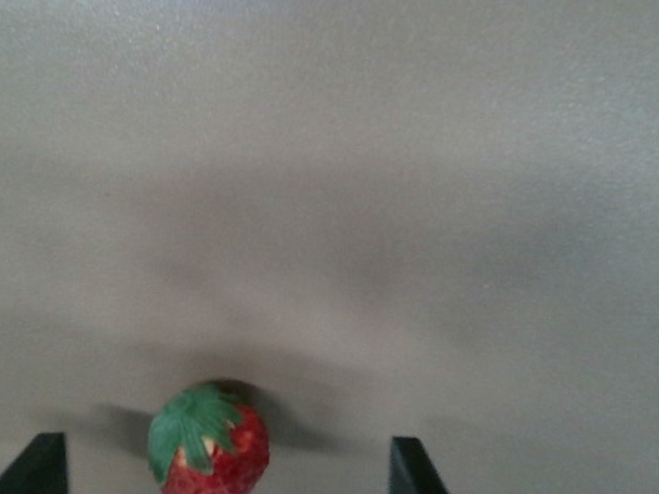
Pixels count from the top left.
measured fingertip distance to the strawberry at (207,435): 0.8 inches
